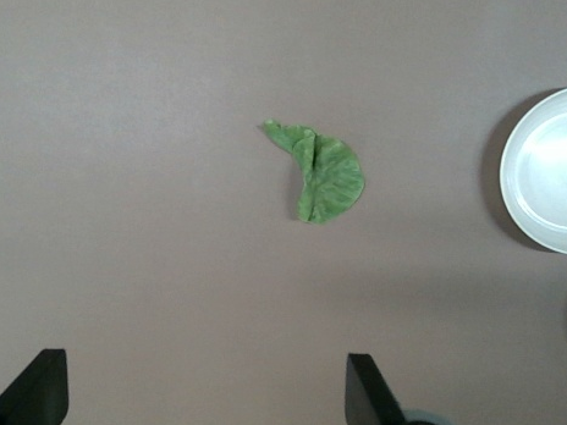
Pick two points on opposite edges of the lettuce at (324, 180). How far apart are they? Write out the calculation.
Real span ≈ 11.8 cm
Edges: (302, 126), (338, 214)
Span in the image = √((338 - 302)² + (214 - 126)²) = 95 px
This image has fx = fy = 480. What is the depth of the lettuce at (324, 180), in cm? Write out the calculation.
Distance from the camera = focal length · real span / span in the image = 480 · 11.8 / 95 = 59.6 cm
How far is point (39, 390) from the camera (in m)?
0.129
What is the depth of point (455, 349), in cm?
59.7
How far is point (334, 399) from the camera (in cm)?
61.8
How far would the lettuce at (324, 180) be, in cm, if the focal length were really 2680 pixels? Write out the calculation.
Distance from the camera = focal length · real span / span in the image = 2680 · 11.8 / 95 = 332.9 cm
